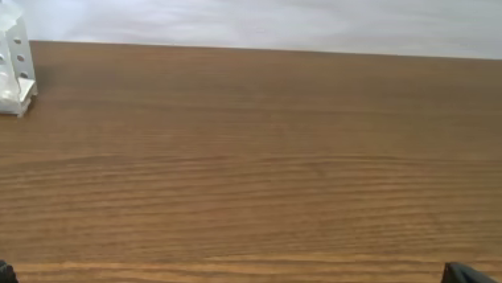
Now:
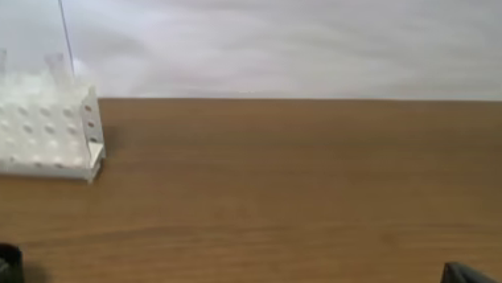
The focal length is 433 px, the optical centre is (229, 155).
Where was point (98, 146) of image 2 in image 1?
[29, 81]
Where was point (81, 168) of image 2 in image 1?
[10, 101]
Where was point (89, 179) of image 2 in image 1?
[19, 113]
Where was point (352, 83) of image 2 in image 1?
[289, 33]
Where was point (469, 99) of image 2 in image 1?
[398, 54]
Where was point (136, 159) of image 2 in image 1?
[70, 96]
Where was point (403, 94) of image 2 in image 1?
[338, 46]
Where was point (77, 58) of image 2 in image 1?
out of view
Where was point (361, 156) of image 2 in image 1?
[294, 98]
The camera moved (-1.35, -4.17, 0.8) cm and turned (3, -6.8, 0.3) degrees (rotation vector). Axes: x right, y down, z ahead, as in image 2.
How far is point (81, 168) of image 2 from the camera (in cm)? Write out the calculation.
In image 1: (10, 101)
Lens distortion: small
Without the rotation = (10, 101) rotated by (-3, 6.8, -0.3) degrees = (72, 127)
Disparity in y = 127 - 168 = -41 px
Pixels from centre = 127 - 155 = -28 px
Depth = (focal length * move down - pixels from centre * move ahead) / disparity = (433 * (-4.17) - (-28) * 0.8) / (-41) = (-1805.61 - (-22.4)) / (-41) = -1783.21 / (-41) = 43.5 cm
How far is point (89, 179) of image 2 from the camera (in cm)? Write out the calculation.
In image 1: (19, 113)
Lens distortion: small
Without the rotation = (19, 113) rotated by (-3, 6.8, -0.3) degrees = (80, 138)
Disparity in y = 138 - 179 = -41 px
Pixels from centre = 138 - 155 = -17 px
Depth = (focal length * move down - pixels from centre * move ahead) / disparity = (433 * (-4.17) - (-17) * 0.8) / (-41) = (-1805.61 - (-13.6)) / (-41) = -1792.01 / (-41) = 43.7 cm
